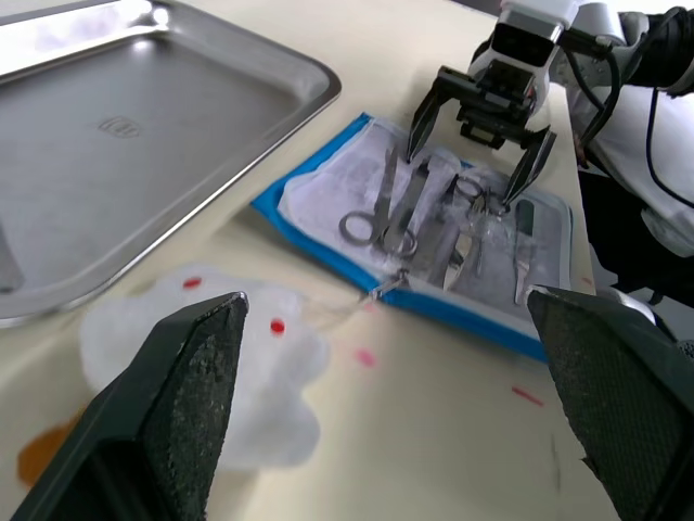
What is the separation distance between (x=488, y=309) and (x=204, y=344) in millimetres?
166

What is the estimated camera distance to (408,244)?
25.1 centimetres

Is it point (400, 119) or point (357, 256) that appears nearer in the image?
point (357, 256)

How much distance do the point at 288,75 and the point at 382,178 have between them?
0.143 m

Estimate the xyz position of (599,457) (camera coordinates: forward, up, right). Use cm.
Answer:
(7.6, -3.5, 4.5)

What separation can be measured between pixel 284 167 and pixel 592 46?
0.222 m

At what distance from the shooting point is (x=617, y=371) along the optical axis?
0.230ft

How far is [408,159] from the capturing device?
1.016 feet

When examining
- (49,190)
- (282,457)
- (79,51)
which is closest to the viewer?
(282,457)

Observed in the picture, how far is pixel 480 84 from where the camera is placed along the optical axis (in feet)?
1.051

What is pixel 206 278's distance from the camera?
0.164 m

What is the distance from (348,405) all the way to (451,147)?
0.800 ft

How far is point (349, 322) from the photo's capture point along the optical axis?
8.21 inches

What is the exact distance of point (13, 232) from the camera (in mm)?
197

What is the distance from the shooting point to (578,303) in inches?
3.25

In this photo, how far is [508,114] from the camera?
1.057ft

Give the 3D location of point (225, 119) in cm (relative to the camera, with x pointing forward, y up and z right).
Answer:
(30.3, 10.0, -8.9)

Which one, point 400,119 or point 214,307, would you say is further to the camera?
point 400,119

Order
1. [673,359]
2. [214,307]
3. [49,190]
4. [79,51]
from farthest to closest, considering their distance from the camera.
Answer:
[79,51], [49,190], [214,307], [673,359]

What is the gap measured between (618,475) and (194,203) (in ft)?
0.700

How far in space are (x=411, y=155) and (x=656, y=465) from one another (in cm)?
27.0

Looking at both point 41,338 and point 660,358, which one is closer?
point 660,358

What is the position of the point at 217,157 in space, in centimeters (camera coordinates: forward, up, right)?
(27.0, 6.5, -8.4)
